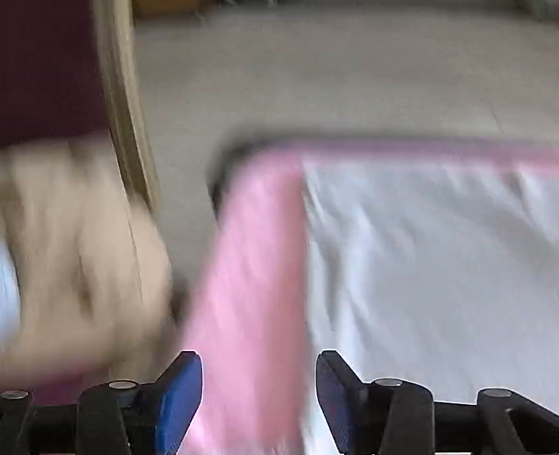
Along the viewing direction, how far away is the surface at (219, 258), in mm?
Around 391 millimetres

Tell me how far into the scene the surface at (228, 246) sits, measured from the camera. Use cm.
Around 40.1 centimetres

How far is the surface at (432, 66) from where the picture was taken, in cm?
Around 151.7 centimetres

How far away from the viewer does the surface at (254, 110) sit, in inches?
Around 53.0 inches

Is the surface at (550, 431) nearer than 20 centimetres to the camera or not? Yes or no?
Yes

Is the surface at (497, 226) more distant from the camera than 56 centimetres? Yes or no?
No

